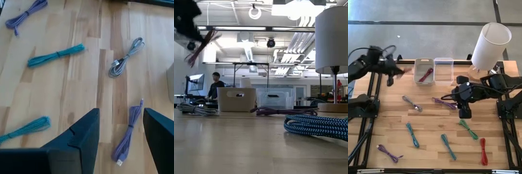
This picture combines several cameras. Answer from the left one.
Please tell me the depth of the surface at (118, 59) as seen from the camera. 19.2 inches
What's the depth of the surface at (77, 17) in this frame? 21.1 inches
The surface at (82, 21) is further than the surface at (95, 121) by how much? 17.6 inches
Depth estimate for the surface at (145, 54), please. 19.5 inches
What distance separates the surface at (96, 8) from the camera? 21.7 inches
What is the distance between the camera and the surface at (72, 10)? 21.5 inches
